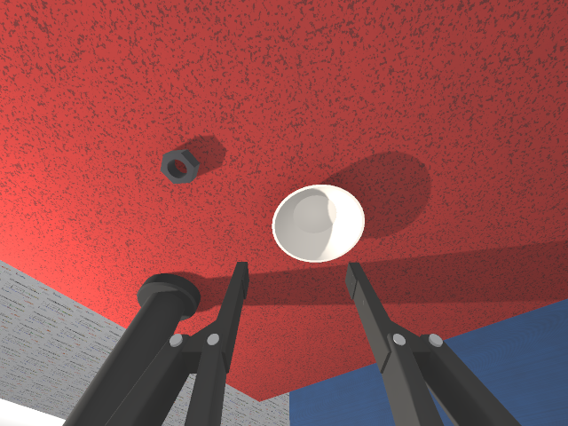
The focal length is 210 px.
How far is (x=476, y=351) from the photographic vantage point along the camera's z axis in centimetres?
45.8

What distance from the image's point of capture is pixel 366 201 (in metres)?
0.256

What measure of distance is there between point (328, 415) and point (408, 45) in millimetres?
753

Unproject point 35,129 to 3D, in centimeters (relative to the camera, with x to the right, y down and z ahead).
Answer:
(-26.0, -8.8, 22.1)

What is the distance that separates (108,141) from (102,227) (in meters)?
0.122

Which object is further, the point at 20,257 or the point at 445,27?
the point at 20,257

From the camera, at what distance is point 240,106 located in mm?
208

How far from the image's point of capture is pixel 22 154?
0.235m

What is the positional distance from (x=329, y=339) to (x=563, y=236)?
367 millimetres

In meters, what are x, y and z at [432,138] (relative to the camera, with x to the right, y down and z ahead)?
(0.154, -0.078, 0.220)

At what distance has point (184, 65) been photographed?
0.193 metres

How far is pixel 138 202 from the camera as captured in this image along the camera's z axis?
262 millimetres

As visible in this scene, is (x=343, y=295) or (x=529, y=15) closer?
(x=529, y=15)

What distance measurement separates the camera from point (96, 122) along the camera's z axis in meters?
0.217

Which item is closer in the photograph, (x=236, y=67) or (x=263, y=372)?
(x=236, y=67)

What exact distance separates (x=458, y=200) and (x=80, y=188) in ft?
1.488

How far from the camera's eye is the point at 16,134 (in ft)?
0.736
